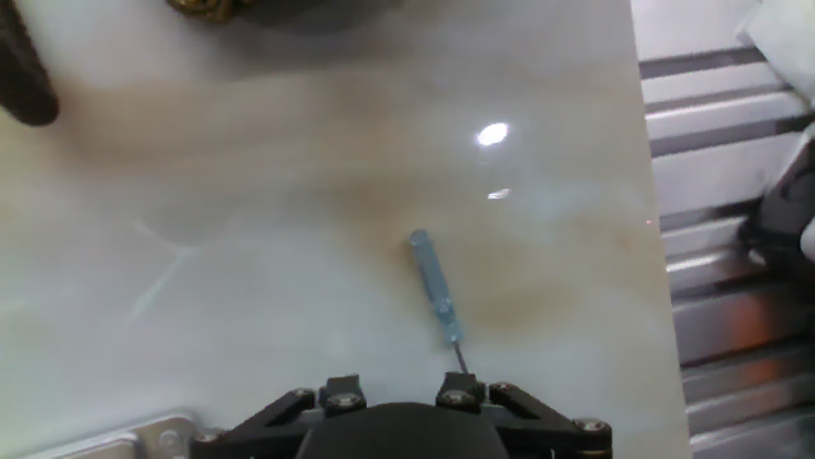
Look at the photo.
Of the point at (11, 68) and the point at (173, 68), the point at (173, 68) is lower.
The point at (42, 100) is 2.2 inches above the table.
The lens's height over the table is 10.6 inches.
